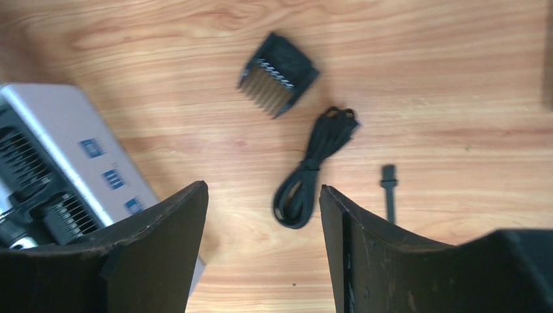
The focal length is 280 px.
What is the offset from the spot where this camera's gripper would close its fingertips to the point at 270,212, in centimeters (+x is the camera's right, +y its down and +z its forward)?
(0.3, 3.4, 10.3)

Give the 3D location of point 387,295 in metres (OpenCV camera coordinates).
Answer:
(0.026, 0.032, 0.062)

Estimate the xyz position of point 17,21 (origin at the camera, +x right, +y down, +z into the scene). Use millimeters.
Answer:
(-219, -114, 238)

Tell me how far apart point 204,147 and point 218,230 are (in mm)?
80

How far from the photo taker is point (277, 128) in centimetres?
23.3

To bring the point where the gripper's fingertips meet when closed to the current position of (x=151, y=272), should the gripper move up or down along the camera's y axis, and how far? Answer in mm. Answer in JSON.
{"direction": "down", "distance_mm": 17}

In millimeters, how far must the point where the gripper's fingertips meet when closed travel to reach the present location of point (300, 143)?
93

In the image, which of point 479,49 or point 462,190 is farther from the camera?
point 462,190

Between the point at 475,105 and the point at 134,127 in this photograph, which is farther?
the point at 134,127

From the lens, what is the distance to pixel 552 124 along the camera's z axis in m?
0.206

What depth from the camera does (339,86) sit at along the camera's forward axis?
0.218 meters

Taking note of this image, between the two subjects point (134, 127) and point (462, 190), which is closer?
point (462, 190)

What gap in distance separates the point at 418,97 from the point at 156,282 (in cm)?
21.2

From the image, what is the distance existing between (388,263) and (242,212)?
205 mm

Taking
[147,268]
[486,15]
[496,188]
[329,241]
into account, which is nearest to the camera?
[147,268]

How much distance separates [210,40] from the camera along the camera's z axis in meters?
0.222

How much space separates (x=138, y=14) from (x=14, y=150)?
14.2cm

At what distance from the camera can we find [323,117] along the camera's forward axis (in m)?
0.211

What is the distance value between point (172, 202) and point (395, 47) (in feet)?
0.622

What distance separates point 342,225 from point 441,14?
0.186 metres

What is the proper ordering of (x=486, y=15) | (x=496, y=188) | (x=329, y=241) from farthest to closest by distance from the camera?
(x=496, y=188) > (x=486, y=15) > (x=329, y=241)

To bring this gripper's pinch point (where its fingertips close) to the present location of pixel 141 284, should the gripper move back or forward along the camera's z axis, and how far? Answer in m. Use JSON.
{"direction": "back", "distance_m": 0.072}

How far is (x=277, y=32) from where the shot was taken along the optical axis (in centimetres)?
21.4

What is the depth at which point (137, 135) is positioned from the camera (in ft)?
0.821

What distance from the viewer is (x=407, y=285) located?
0.054 meters

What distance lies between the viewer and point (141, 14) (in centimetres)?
22.3

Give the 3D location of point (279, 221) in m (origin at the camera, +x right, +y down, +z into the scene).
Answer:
(0.005, 0.056, 0.237)
